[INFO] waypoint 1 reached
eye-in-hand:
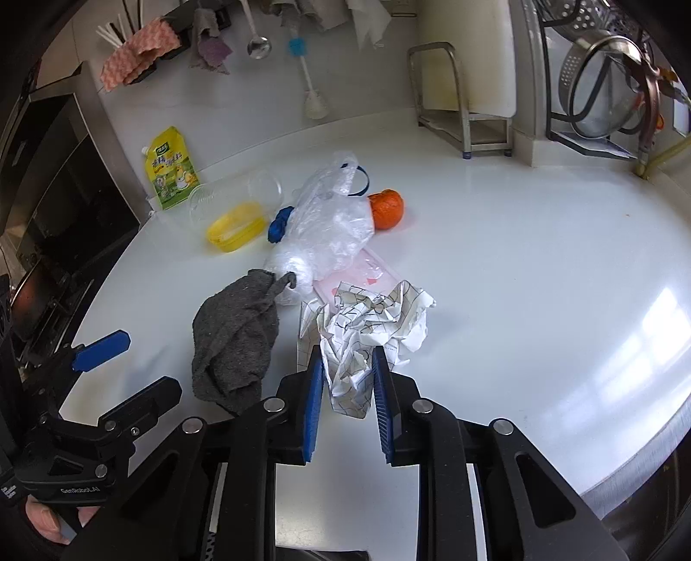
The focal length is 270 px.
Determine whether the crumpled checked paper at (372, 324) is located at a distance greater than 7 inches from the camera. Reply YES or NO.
NO
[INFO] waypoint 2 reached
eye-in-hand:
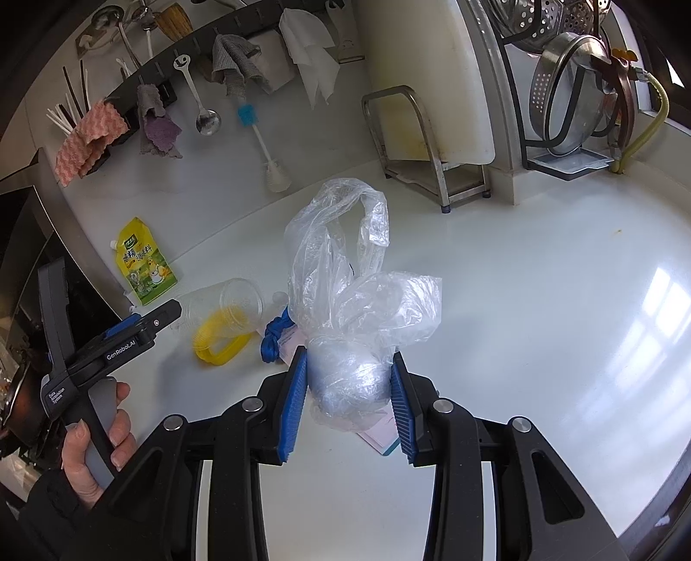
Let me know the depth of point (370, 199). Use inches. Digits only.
5.7
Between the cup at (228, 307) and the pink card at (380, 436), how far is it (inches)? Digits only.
6.1
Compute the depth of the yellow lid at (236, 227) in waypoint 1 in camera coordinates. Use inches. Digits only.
10.7
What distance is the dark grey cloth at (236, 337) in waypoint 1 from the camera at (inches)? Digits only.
4.4
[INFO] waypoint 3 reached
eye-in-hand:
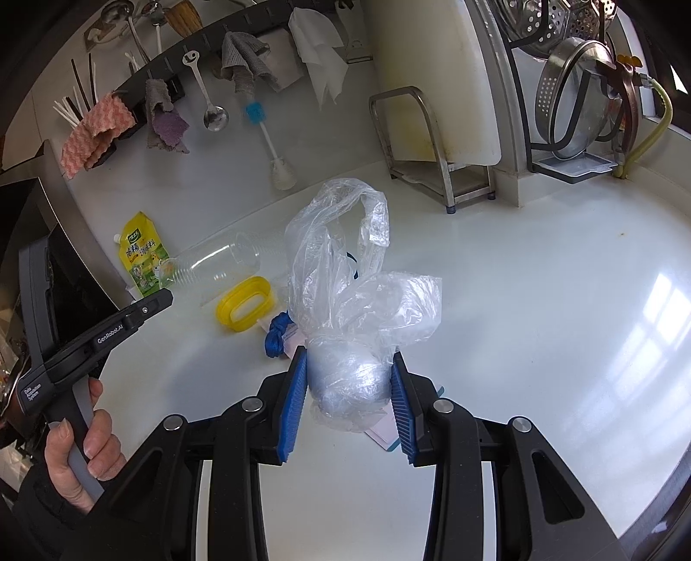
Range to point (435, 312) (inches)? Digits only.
5.0
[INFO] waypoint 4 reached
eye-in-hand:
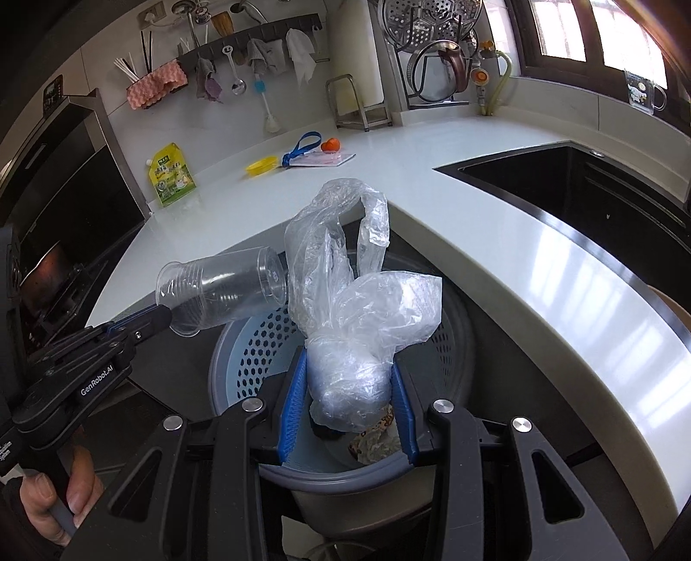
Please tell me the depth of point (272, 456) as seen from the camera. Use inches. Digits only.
2.4
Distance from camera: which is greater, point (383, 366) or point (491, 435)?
point (383, 366)
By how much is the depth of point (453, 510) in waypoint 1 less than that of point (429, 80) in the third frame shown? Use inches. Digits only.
6.8
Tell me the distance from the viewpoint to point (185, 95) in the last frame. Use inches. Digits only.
19.9
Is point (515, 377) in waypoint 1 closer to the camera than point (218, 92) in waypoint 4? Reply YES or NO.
YES
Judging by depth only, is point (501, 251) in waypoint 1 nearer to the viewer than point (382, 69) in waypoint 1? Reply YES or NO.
YES
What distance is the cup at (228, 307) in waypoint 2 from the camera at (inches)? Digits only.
8.1
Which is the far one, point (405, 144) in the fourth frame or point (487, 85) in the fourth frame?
point (487, 85) in the fourth frame
